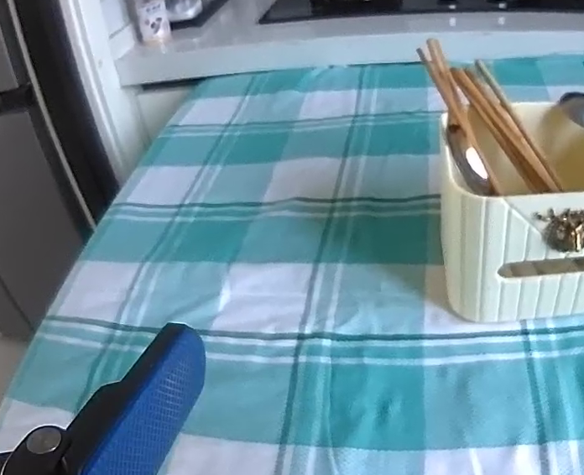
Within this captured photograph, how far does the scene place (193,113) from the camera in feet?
2.444

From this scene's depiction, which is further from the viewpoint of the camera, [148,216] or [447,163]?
[148,216]

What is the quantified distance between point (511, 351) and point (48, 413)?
37.7cm

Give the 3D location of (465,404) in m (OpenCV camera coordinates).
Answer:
(0.114, 0.118, 0.331)

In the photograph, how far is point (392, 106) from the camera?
2.151 feet

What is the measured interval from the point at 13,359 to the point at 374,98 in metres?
1.404

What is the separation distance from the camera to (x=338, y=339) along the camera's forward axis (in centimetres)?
39.9

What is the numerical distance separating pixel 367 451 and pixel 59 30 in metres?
0.765

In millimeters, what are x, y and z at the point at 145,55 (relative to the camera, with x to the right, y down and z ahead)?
(-266, -301, 838)

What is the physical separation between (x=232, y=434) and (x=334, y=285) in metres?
0.156

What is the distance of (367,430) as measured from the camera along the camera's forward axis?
334 millimetres

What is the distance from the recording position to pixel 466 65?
0.723 m

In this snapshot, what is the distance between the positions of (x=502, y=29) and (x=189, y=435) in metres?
0.680

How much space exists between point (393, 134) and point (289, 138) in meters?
0.131

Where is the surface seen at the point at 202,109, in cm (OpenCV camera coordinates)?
(-13.8, -18.5, 75.0)

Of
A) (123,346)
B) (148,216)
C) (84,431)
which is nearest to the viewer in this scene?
(84,431)

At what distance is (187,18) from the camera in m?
0.900

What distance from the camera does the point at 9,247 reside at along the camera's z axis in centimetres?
116.4

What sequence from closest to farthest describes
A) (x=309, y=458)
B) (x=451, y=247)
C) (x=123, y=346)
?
(x=309, y=458) < (x=451, y=247) < (x=123, y=346)

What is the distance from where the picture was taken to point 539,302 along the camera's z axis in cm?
35.5

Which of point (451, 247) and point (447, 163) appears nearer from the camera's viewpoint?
point (447, 163)

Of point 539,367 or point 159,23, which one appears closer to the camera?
point 539,367

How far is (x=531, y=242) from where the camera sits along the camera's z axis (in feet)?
1.040
